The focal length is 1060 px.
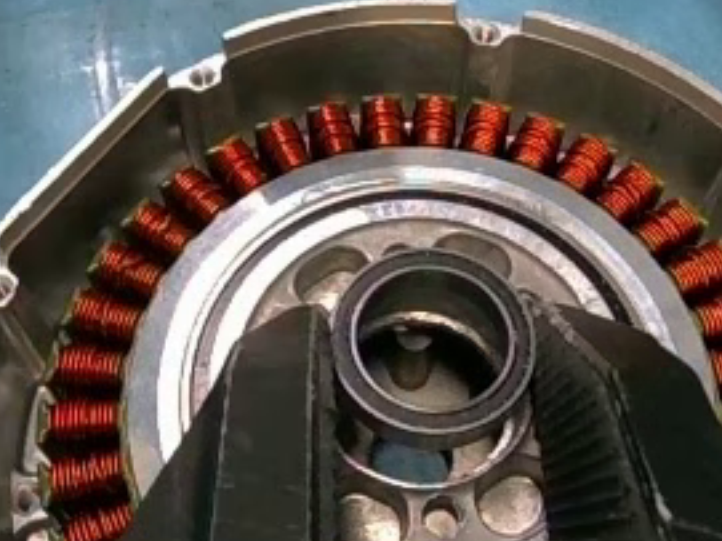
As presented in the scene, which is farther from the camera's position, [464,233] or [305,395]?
[464,233]

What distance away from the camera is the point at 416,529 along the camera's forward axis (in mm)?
94

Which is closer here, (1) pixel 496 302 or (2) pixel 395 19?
(1) pixel 496 302

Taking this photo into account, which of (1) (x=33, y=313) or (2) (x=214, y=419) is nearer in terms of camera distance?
(2) (x=214, y=419)

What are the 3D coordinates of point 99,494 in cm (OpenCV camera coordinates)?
(-2.6, 2.3, 10.6)

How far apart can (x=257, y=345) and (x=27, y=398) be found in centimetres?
3.4

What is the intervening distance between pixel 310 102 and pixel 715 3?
0.083 m

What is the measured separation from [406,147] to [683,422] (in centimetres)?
5.4

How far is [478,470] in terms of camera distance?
0.314 ft

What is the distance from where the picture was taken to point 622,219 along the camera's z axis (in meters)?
0.121

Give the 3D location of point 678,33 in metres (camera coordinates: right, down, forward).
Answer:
(0.051, -0.038, 0.172)

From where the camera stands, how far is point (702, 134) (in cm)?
12.2

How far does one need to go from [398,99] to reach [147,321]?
0.041 metres

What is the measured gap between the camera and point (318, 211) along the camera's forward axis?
0.117 metres

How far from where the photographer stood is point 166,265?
117mm

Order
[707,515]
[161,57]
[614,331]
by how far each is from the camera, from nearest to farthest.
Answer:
[707,515] → [614,331] → [161,57]

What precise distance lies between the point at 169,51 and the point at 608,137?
0.239 ft

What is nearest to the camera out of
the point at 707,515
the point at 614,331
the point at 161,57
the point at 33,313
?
the point at 707,515

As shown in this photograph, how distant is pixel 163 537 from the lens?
0.068 metres

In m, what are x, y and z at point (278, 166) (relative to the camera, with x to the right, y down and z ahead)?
(-0.010, -0.012, 0.122)

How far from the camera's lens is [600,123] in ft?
0.419

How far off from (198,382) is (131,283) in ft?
0.051

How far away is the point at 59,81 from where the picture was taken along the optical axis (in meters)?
0.161
